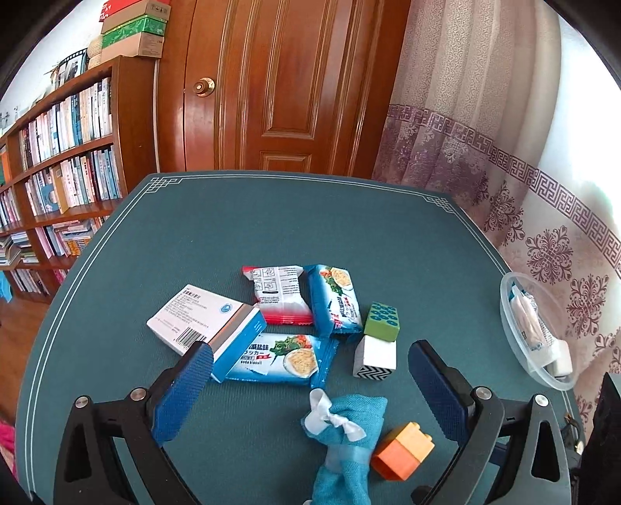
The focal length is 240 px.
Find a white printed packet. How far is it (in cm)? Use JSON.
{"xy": [281, 304], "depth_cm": 22.1}
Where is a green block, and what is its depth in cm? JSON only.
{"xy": [382, 319], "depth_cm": 20.3}
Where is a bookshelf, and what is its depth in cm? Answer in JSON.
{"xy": [139, 137], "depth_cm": 54.7}
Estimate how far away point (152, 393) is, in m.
0.06
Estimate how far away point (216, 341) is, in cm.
15.8
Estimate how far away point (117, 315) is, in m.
0.20
